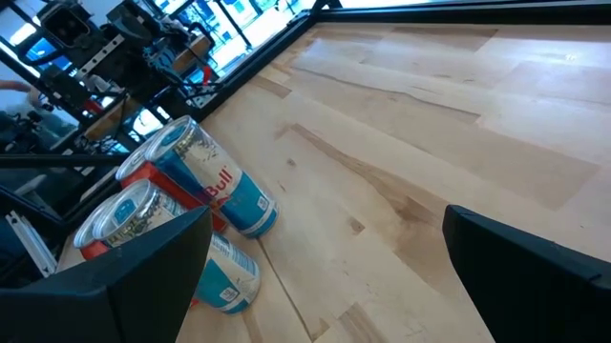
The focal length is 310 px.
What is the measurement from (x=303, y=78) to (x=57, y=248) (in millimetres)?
643

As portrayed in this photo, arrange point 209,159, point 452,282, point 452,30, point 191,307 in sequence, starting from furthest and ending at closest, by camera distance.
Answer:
point 452,30 → point 191,307 → point 209,159 → point 452,282

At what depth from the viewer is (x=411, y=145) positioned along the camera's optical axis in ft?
0.99

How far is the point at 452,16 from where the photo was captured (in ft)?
1.33

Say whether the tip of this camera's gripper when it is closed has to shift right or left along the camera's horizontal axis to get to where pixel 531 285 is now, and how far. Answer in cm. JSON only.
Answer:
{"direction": "right", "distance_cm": 4.2}

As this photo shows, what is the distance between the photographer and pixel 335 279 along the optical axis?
0.819ft

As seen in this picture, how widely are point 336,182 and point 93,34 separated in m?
0.42

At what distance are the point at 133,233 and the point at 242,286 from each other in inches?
4.14

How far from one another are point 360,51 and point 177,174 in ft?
1.21

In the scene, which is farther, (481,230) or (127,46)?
(127,46)

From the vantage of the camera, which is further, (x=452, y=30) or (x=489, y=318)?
(x=452, y=30)

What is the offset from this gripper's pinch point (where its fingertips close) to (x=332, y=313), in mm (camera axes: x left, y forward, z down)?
(-12, 123, 87)

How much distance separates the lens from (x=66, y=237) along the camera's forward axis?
2.226 feet

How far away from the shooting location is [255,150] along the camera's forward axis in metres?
0.47

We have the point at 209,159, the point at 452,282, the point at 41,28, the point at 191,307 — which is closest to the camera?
the point at 452,282

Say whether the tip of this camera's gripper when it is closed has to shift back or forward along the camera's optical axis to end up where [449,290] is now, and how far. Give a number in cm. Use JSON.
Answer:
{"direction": "forward", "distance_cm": 9.0}

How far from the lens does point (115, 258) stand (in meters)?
0.07

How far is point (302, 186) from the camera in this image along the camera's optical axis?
1.148 feet

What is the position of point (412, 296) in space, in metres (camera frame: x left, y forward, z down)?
(-0.074, 0.209, 0.084)

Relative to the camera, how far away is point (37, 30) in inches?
17.15

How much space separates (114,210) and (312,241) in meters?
0.16

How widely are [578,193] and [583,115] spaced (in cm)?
7.2

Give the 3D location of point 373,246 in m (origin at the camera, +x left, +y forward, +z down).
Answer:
(-0.057, 0.251, 0.060)

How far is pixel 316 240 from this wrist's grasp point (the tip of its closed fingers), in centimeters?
18.3

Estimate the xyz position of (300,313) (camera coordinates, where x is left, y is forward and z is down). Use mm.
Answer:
(2, 246, 112)

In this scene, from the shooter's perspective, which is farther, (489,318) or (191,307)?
(191,307)

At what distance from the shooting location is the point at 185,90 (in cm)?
71.4
